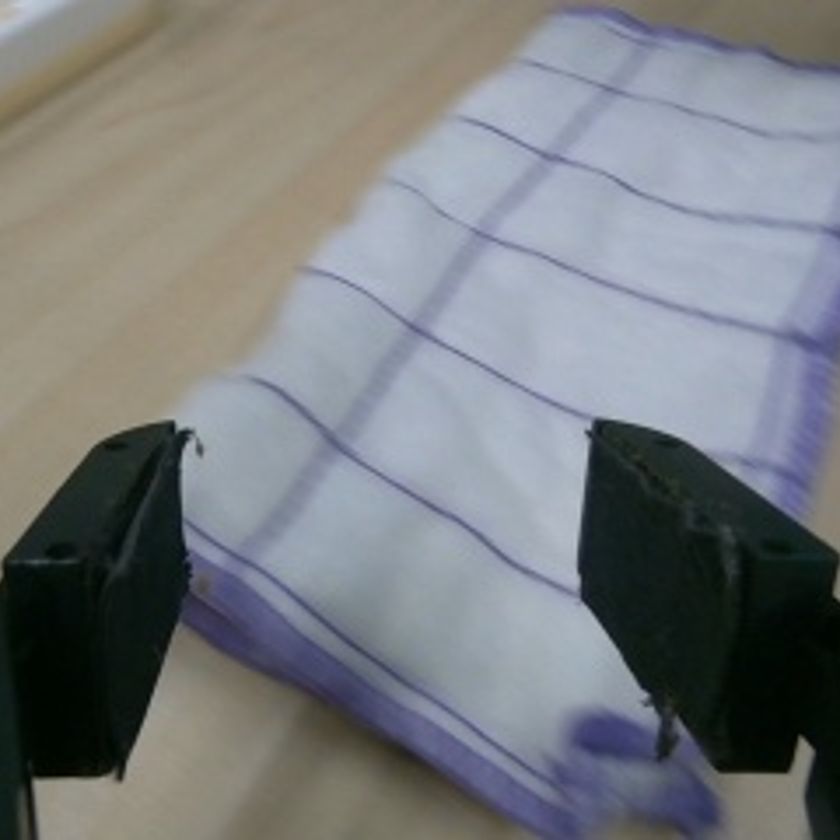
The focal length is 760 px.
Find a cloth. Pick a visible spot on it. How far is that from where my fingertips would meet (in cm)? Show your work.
Where the fingertips would meet: pixel (390, 471), depth ≈ 11.4 cm
Cloth: pixel (600, 257), depth ≈ 23.0 cm
Forward = object depth − fingertip depth = 23.0 − 11.4 = 11.6 cm
Right of the fingertips ≈ 7.4 cm
Down from the fingertips ≈ -5.7 cm
Straight-line distance = √(forward² + right² + down²) = √(11.6² + 7.4² + (-5.7)²) = 14.9 cm
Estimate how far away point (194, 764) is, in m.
0.143
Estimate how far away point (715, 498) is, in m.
0.080
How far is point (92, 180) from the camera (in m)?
0.247
